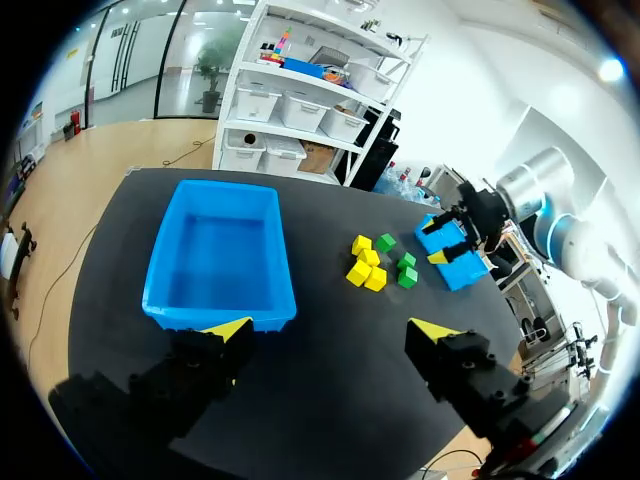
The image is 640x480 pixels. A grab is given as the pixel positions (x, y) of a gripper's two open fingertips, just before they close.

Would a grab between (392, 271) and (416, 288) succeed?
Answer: Yes

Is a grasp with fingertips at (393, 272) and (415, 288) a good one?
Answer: Yes

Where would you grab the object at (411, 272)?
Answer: [[395, 274], [414, 286]]

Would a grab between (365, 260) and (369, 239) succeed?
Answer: No

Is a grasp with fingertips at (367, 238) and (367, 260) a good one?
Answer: No

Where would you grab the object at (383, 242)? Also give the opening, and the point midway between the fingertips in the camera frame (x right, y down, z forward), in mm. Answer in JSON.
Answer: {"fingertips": [[374, 237], [392, 253]], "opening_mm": 56, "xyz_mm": [125, 1, 477]}

